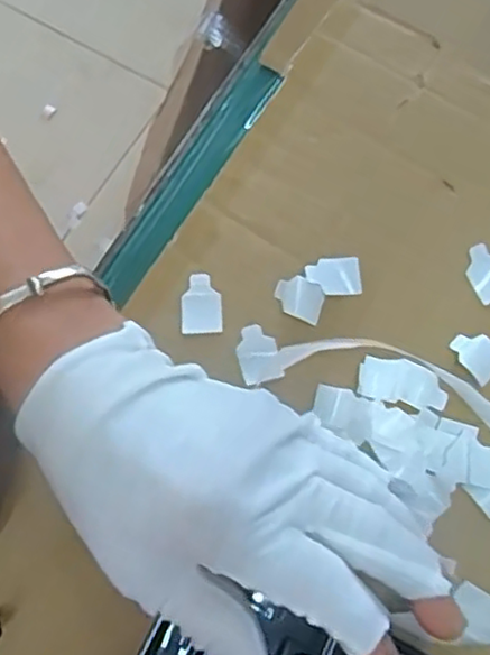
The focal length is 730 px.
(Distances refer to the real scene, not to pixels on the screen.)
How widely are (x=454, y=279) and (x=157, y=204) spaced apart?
0.15 metres

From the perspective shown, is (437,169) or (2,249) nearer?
(2,249)

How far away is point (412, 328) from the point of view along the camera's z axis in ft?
1.09

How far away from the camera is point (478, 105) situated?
350 millimetres

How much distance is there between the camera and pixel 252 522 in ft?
0.78

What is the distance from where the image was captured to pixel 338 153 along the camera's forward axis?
13.76 inches

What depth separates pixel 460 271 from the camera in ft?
1.10

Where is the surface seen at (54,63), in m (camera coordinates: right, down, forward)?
(-0.332, -0.463, 1.275)

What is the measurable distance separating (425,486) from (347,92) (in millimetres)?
191

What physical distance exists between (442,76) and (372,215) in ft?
0.27

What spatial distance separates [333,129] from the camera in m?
0.35

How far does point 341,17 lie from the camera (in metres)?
0.36

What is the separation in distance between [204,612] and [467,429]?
13.4 centimetres

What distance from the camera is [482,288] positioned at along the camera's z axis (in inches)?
13.01

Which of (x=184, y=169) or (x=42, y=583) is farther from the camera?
(x=184, y=169)

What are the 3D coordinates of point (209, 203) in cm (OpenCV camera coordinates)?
(-1.7, -6.0, 34.8)

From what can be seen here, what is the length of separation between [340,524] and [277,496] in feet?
0.08

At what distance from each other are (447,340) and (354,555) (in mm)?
119

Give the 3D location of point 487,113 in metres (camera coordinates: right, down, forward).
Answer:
(0.121, -0.106, 0.348)

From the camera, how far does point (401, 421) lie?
1.043ft

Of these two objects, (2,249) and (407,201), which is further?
(407,201)

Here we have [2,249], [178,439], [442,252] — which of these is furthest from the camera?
[442,252]

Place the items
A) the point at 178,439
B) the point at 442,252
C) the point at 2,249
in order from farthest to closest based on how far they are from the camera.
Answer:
the point at 442,252, the point at 2,249, the point at 178,439
